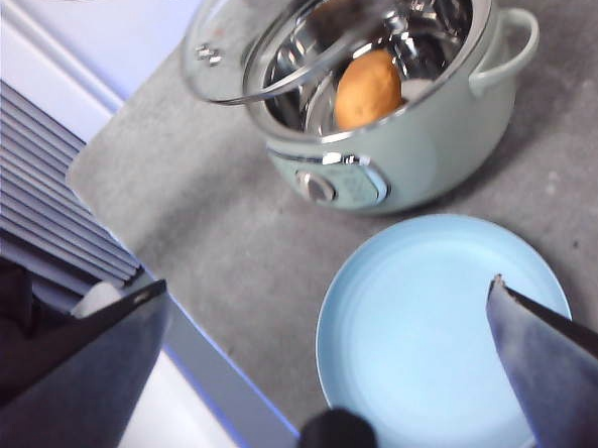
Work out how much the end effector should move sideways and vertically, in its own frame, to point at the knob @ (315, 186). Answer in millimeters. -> 13 millimeters to the left / 57 millimeters down
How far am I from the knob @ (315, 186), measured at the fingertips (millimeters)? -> 269 millimeters
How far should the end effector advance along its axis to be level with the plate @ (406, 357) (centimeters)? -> 18.7 centimeters
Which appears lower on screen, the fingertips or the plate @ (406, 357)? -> the plate @ (406, 357)
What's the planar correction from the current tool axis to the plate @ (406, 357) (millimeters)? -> 63 millimeters to the right / 180 millimeters down
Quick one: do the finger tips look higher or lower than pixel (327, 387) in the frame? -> higher
